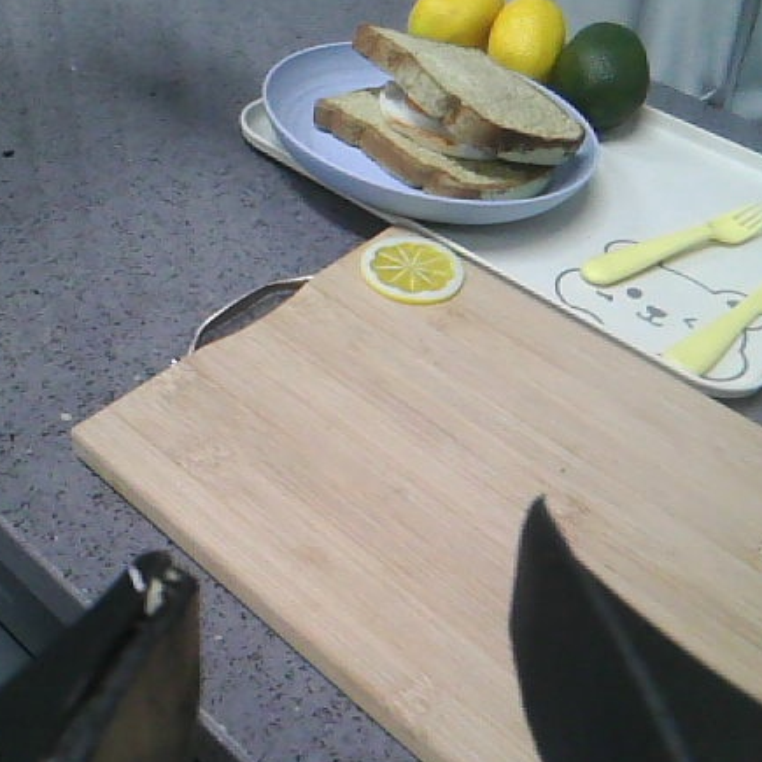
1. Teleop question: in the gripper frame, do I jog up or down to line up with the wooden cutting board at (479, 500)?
Down
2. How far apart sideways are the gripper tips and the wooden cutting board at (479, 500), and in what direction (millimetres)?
Right by 59 millimetres
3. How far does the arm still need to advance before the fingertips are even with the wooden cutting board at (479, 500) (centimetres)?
About 23.4 centimetres
